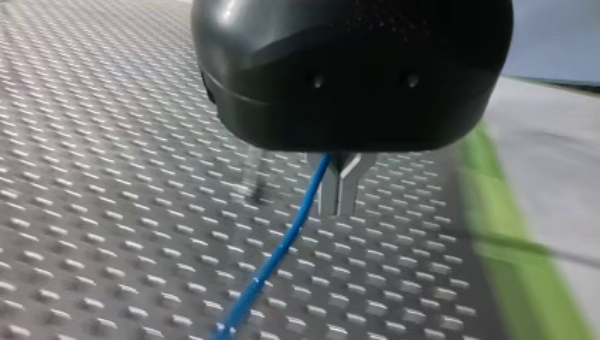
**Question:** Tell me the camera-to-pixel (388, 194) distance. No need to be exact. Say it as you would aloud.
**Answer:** thirty-one centimetres

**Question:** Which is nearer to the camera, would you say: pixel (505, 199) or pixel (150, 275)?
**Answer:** pixel (150, 275)

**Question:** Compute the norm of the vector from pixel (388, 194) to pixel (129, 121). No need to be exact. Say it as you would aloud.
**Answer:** twenty centimetres

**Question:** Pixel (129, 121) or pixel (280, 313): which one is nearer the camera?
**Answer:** pixel (280, 313)

